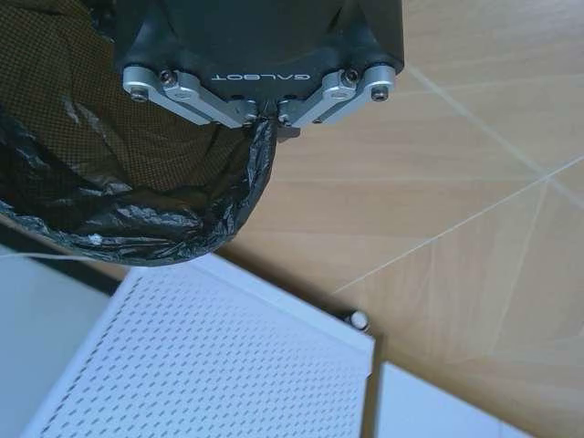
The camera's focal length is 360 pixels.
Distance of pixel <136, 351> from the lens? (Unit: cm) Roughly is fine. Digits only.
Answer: 59
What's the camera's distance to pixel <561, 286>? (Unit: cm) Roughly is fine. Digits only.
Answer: 63
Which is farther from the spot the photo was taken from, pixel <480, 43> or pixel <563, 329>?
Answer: pixel <563, 329>
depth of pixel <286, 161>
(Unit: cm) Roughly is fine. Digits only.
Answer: 59
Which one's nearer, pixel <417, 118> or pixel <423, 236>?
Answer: pixel <417, 118>
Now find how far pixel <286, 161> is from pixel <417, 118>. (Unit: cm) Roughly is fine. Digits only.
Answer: 21
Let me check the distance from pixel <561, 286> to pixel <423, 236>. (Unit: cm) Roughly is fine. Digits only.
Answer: 26
